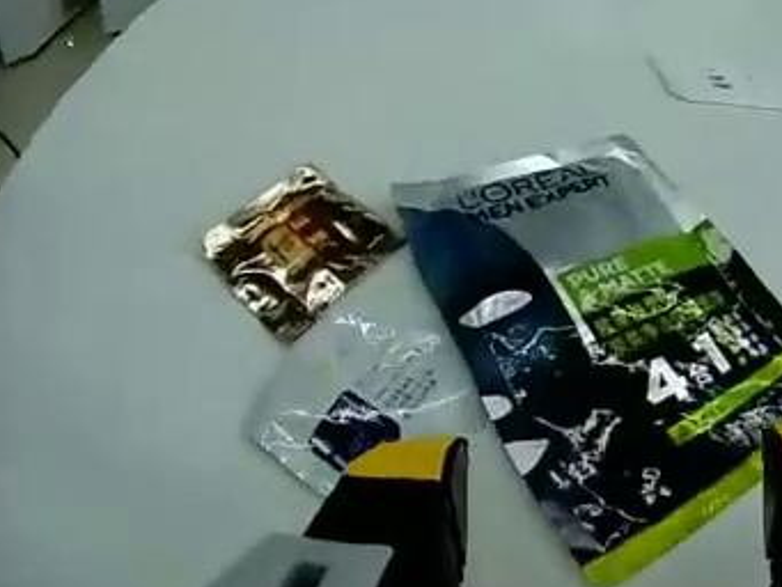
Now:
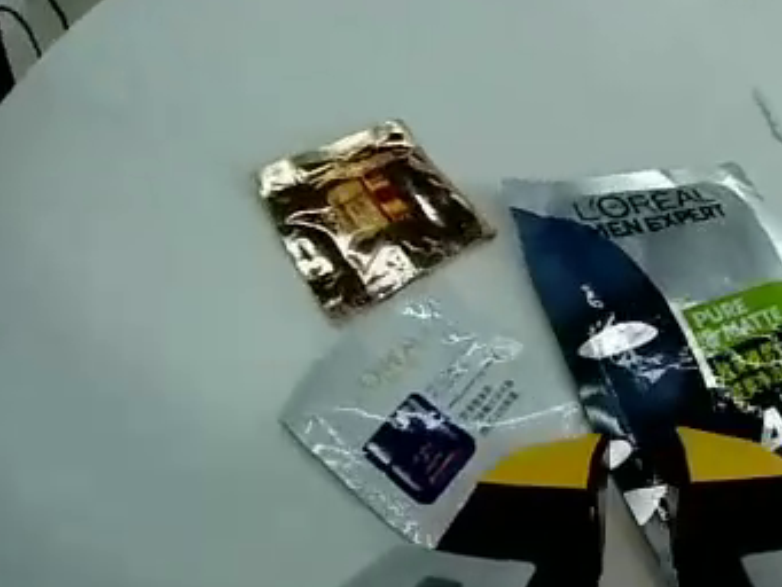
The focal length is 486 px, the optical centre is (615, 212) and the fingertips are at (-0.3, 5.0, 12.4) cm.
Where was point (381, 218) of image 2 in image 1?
[308, 250]
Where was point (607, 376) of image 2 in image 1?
[490, 345]
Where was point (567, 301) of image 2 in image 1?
[452, 283]
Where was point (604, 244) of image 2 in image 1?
[484, 226]
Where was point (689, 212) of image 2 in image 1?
[571, 186]
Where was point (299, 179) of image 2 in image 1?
[236, 237]
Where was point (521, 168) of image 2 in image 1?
[418, 174]
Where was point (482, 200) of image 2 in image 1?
[391, 213]
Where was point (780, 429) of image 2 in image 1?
[670, 378]
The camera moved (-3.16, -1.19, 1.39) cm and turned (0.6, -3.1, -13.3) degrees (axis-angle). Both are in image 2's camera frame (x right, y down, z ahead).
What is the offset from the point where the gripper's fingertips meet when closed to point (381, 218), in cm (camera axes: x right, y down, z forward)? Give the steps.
Same point in image 1: (308, 250)
Lens distortion: too large to triangulate
Depth ≈ 14.2 cm
Right of the camera ≈ -7.4 cm
Down from the camera ≈ 0.2 cm
Offset = (right, down, depth) − fingertips = (-7.4, 0.2, 14.2) − (-0.3, 5.0, 12.4) = (-7.1, -4.8, 1.8) cm
Between the fingers? no
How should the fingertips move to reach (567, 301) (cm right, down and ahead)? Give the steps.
Same point in image 1: (452, 283)
Lens distortion: too large to triangulate
Depth ≈ 14.6 cm
Right of the camera = (x − centre x) × depth ÷ focal length = (567 − 615) × 14.6 ÷ 486 = -1.4 cm
Down from the camera = (y − centre y) × depth ÷ focal length = (301 − 212) × 14.6 ÷ 486 = 2.7 cm
Offset = (right, down, depth) − fingertips = (-1.4, 2.7, 14.6) − (-0.3, 5.0, 12.4) = (-1.1, -2.3, 2.2) cm
Between the fingers? no
